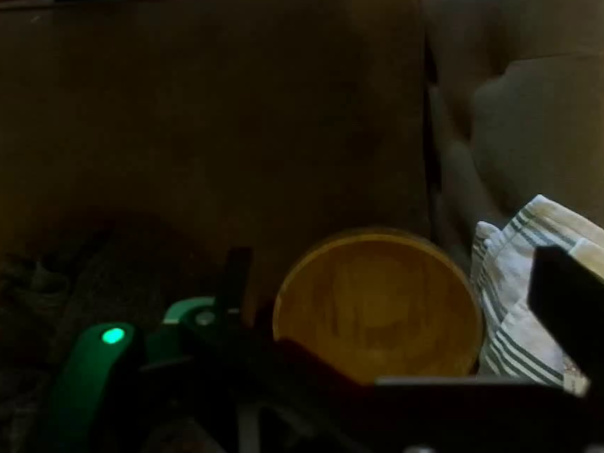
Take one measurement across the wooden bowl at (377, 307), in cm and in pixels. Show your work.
Actual span ≈ 26.3 cm
Edges: (273, 313), (474, 297)
Span in pixels = √((474 − 273)² + (313 − 297)²) = 202 px
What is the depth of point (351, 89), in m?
0.74
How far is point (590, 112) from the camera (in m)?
0.52
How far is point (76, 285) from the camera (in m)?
0.62
